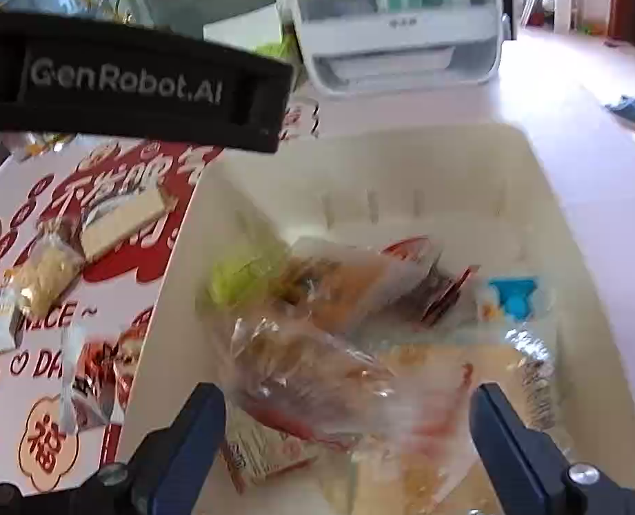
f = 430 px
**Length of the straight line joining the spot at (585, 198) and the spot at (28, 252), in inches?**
25.7

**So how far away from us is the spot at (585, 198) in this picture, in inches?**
12.9

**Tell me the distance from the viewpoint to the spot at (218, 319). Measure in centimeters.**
26.6

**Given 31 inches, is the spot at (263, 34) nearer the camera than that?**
Yes

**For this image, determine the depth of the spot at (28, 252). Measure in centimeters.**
47.4

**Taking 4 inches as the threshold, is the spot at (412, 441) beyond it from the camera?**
Yes

